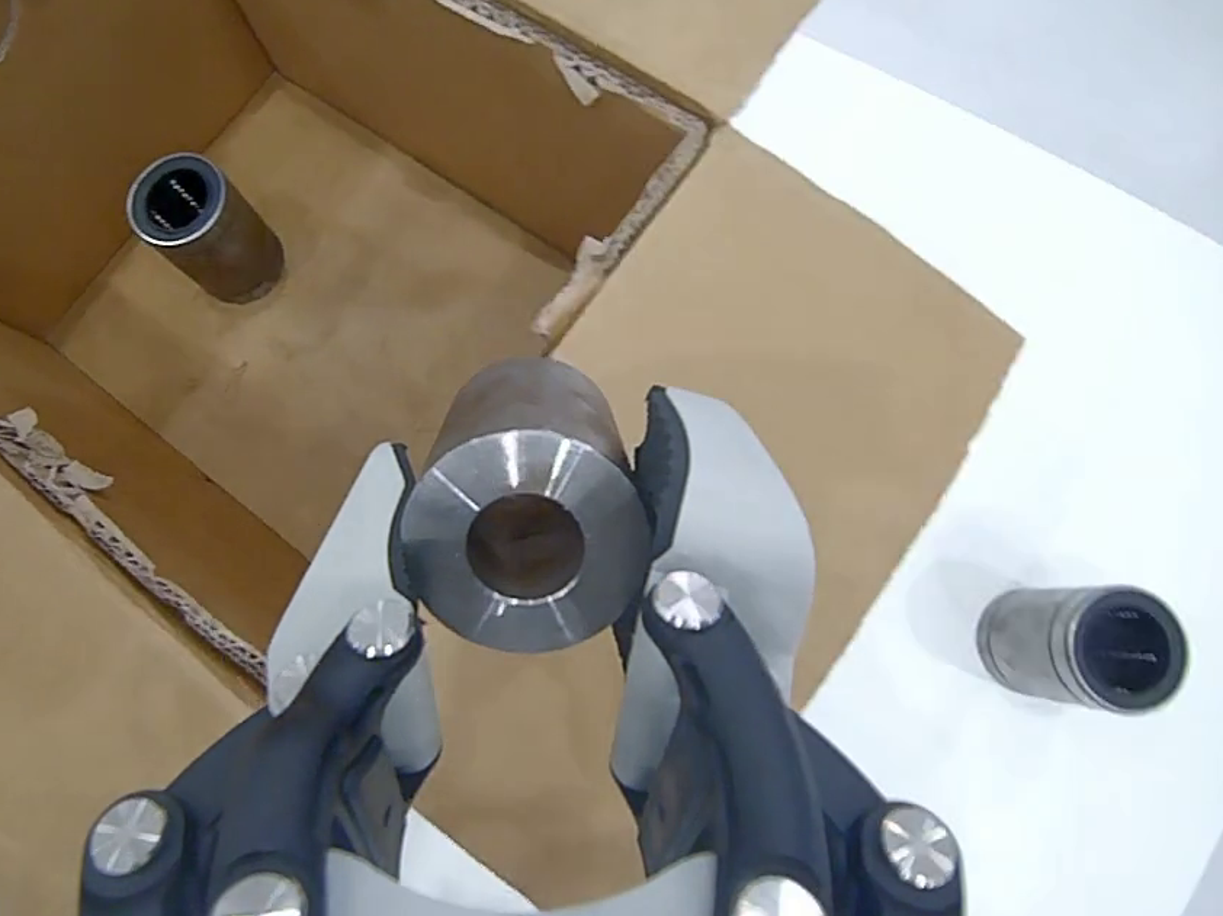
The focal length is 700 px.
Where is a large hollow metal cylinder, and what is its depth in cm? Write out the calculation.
Position in the image: (525, 534)
Edges: (401, 548), (627, 473)
Size in pixels = sqrt((627 - 401)^2 + (548 - 473)^2) = 238 px
Real size ≈ 3.4 cm
Distance = focal length * real size / size in pixels = 700 * 3.4 / 238 = 10.0 cm
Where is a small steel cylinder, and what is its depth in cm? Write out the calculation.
Position in the image: (183, 205)
Edges: (177, 268), (238, 192)
Size in pixels = sqrt((238 - 177)^2 + (268 - 192)^2) = 97 px
Real size ≈ 4.9 cm
Distance = focal length * real size / size in pixels = 700 * 4.9 / 97 = 35.4 cm
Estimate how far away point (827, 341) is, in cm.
21.0
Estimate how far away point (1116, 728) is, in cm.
31.8
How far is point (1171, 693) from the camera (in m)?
0.259
